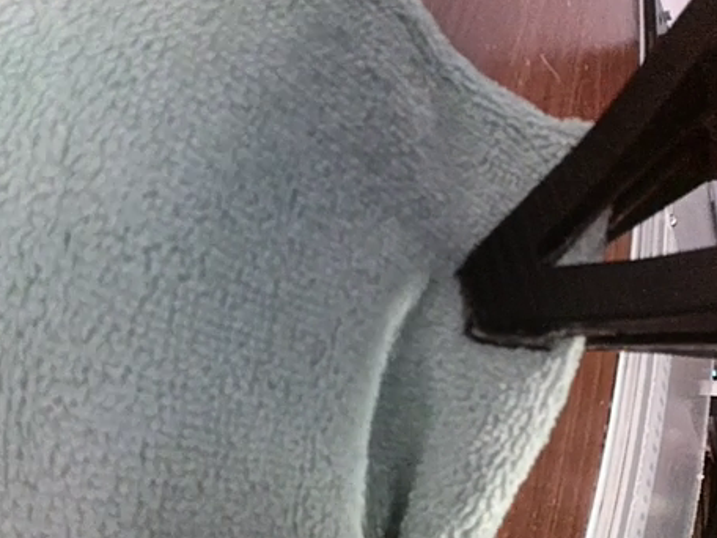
* **point column 304, row 504 camera range (inches):** 3.0
* **farther object (point column 524, row 228 | point column 40, row 205):** point column 524, row 228
* **closer: point column 57, row 140 or point column 525, row 375:** point column 57, row 140
* **camera-to-point column 373, row 411 distance (inches):** 3.5
* **point column 395, row 197 camera distance (inches):** 3.8
* **point column 395, row 197 distance from point column 524, row 228 (inches):** 0.9
